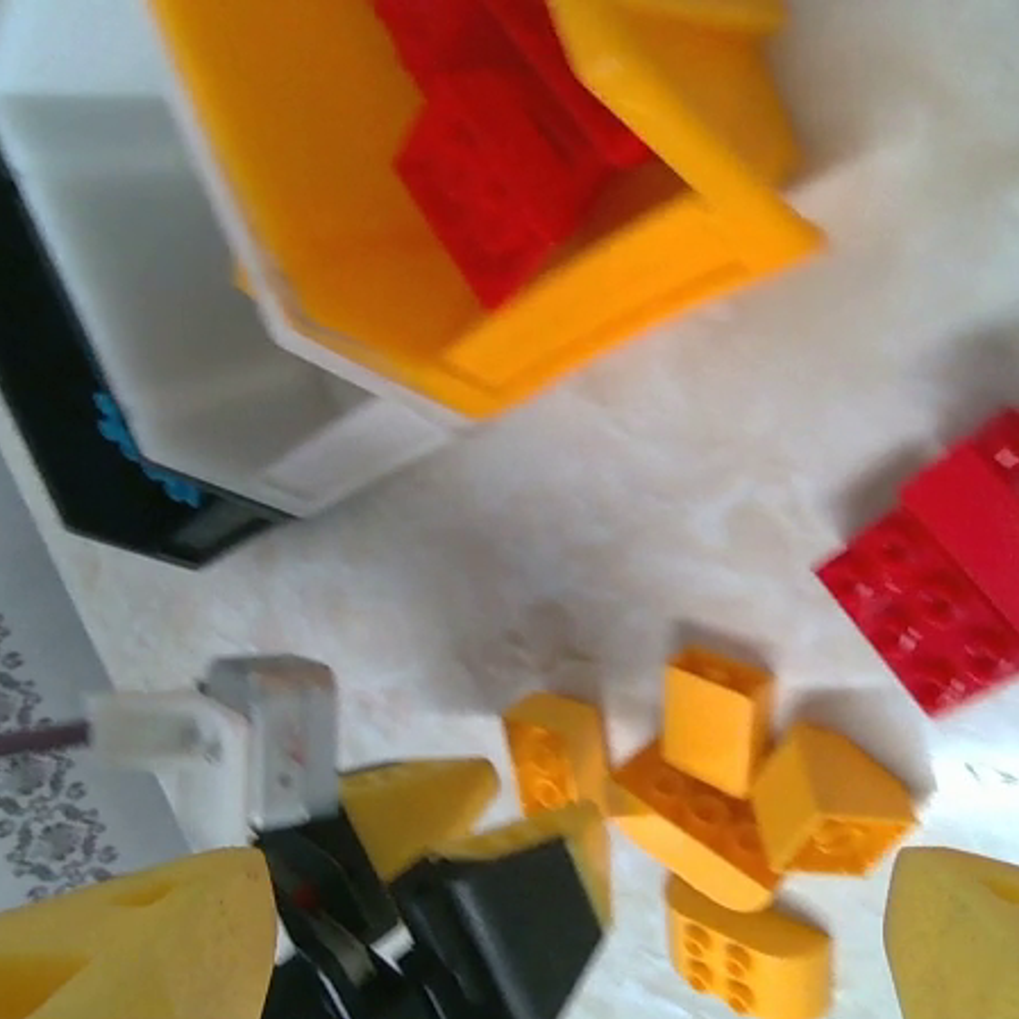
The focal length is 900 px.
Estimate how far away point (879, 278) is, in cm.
21.1
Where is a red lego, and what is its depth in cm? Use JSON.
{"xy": [920, 611], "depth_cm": 20.9}
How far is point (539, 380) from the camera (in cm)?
25.0
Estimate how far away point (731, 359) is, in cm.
24.4
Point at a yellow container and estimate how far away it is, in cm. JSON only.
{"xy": [298, 89], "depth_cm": 23.7}
